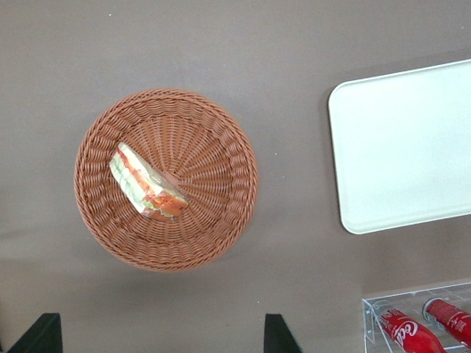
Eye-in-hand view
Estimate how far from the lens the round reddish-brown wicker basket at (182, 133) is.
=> 582 mm
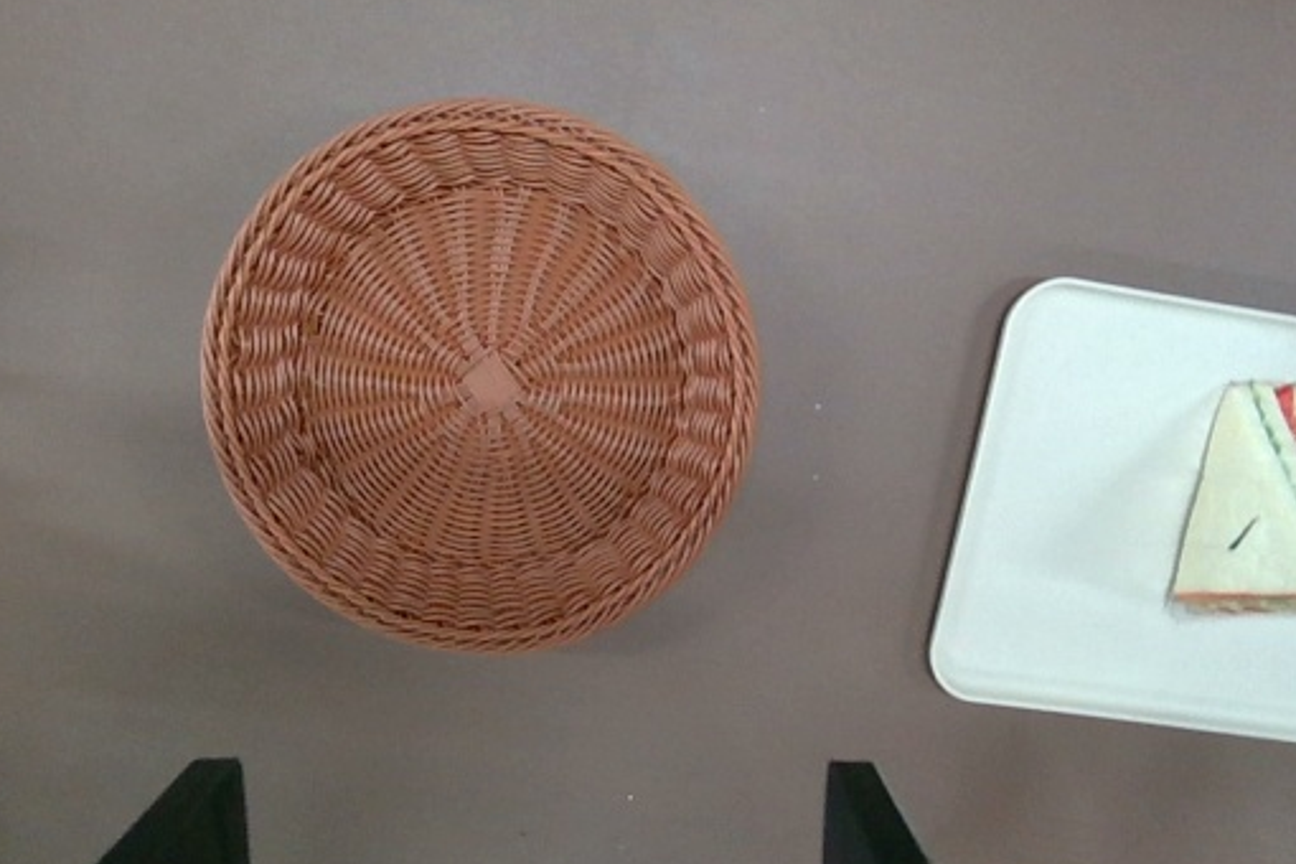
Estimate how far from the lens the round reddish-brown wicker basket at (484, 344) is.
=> 557 mm
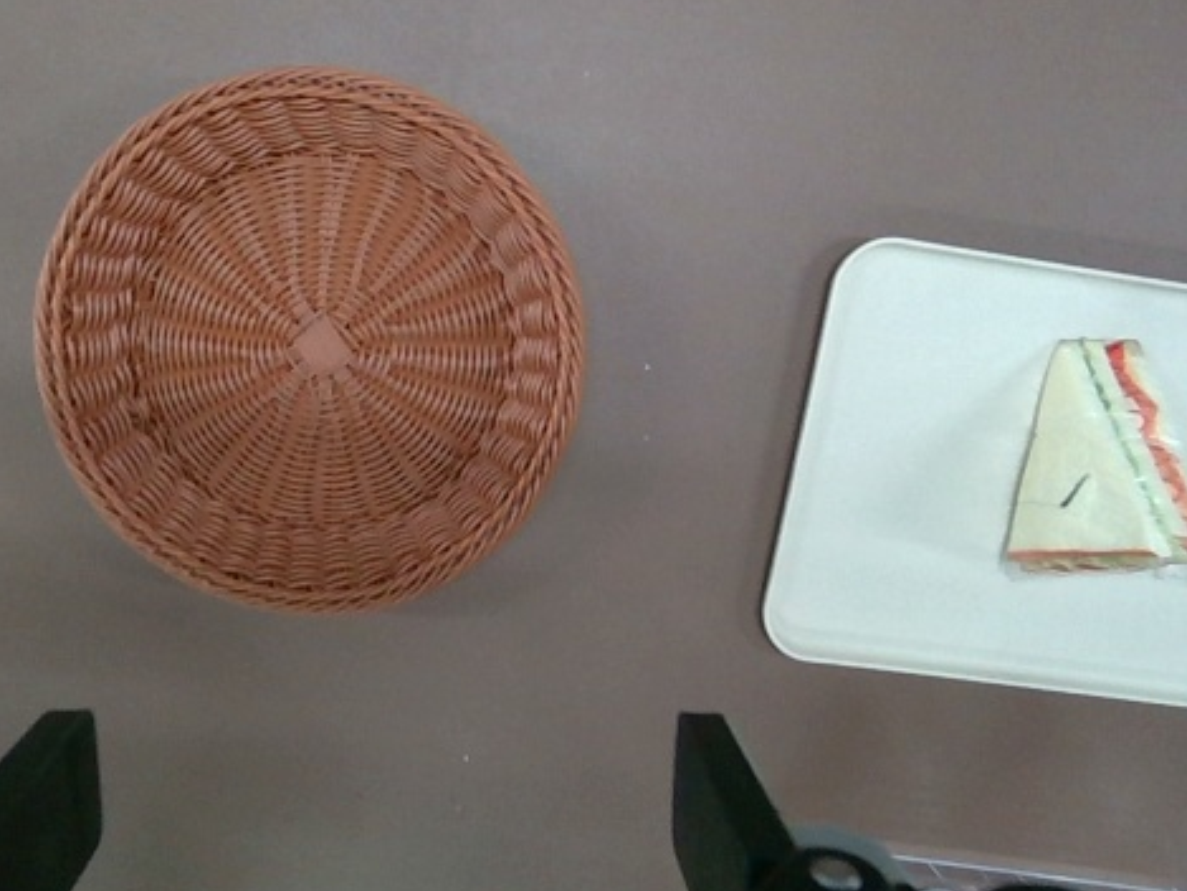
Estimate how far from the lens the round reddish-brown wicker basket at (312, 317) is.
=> 563 mm
